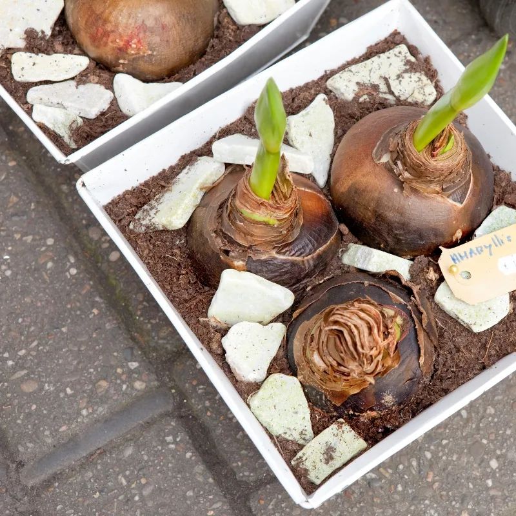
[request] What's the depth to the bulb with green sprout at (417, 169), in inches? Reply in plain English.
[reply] 21.5 inches or so.
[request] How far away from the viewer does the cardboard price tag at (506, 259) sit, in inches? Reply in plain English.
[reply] About 24.1 inches from the camera.
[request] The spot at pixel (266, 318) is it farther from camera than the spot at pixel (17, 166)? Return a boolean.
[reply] False
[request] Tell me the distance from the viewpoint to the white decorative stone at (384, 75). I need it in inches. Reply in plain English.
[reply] Roughly 25.3 inches from the viewpoint.
